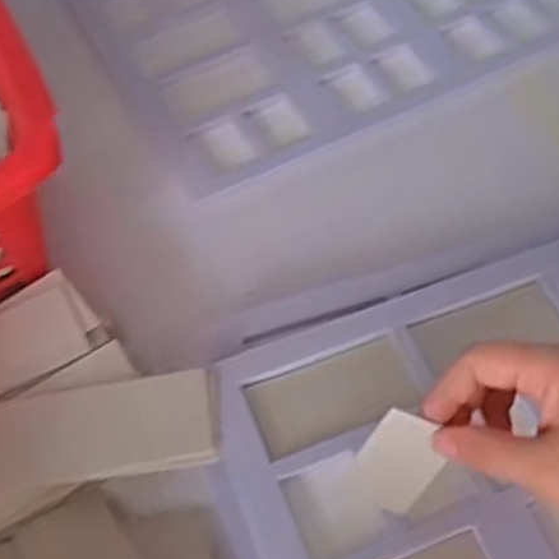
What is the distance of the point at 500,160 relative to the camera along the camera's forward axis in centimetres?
65.3

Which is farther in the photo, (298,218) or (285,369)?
(298,218)

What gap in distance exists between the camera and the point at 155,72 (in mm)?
742

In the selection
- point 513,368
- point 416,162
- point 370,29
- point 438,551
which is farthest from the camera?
point 370,29

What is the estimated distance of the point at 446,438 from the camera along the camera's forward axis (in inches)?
16.04

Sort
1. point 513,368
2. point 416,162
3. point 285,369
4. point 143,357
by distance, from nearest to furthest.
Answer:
point 513,368
point 285,369
point 143,357
point 416,162

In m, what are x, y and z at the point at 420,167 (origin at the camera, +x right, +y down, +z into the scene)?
(0.110, -0.087, 0.660)

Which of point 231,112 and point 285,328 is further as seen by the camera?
point 231,112

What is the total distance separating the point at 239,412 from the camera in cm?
51.8

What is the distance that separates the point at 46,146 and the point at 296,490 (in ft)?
0.78

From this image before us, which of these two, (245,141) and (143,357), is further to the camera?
(245,141)

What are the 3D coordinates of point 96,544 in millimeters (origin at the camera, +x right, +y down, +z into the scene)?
(-104, 150, 506)

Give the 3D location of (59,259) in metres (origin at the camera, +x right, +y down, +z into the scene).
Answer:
(-0.157, -0.015, 0.625)

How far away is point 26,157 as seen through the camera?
0.47 m

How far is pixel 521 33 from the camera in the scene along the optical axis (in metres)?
0.74

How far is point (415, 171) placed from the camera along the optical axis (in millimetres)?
660

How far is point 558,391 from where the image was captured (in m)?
0.37

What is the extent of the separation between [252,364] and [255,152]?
0.20m

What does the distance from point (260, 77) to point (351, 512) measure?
396 millimetres

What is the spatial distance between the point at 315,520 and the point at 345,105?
36.4cm

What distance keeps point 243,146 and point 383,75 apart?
0.14 m

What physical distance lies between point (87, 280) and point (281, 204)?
151mm

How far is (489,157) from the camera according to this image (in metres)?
0.66
